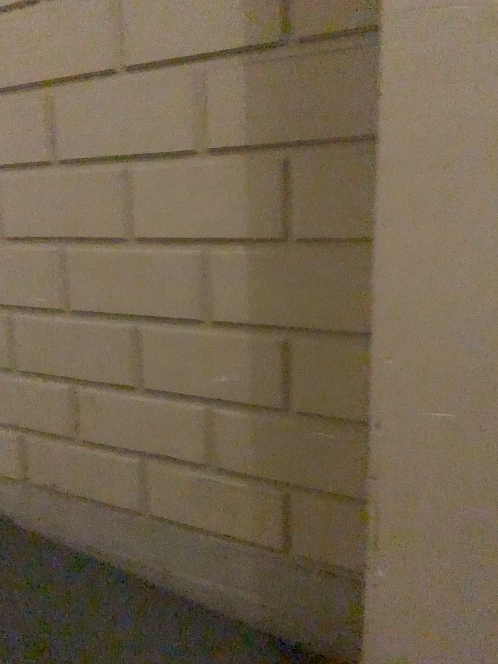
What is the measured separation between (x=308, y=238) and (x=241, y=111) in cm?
45

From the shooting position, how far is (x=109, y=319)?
213cm

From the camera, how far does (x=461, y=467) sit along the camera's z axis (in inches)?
50.1

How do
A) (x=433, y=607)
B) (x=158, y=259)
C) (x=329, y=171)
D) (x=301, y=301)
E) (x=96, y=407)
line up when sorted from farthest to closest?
(x=96, y=407) → (x=158, y=259) → (x=301, y=301) → (x=329, y=171) → (x=433, y=607)

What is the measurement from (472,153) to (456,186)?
7cm

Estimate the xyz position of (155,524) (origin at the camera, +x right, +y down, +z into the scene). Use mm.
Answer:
(-371, 800, 2211)

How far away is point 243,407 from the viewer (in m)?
1.91

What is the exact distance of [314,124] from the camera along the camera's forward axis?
1623 mm

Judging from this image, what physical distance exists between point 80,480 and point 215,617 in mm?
799

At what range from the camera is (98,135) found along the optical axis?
78.3 inches

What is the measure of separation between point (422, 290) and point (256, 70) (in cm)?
90

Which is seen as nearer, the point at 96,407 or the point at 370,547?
the point at 370,547

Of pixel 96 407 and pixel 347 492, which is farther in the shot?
pixel 96 407

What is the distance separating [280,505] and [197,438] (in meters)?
0.38

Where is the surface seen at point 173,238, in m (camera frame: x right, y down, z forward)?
(-0.26, -0.30, 1.92)

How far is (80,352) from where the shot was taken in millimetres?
2229

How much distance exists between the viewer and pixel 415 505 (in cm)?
134

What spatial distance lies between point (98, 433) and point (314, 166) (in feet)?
4.51

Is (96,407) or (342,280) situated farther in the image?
(96,407)

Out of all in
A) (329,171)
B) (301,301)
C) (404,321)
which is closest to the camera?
(404,321)

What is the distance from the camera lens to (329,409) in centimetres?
177

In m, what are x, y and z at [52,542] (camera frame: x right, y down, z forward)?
(-0.85, 0.94, 2.39)

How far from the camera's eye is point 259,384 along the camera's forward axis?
6.14ft
